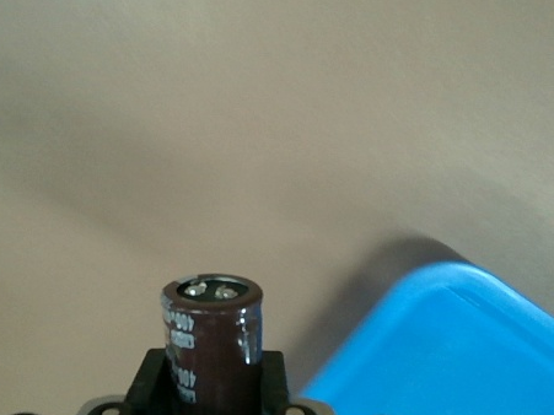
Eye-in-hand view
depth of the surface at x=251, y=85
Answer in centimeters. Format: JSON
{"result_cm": 27.1}
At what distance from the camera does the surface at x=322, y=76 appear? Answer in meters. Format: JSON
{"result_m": 0.269}
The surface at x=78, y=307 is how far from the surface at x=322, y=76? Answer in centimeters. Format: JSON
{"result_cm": 21.2}
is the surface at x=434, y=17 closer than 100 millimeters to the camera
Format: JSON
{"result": false}
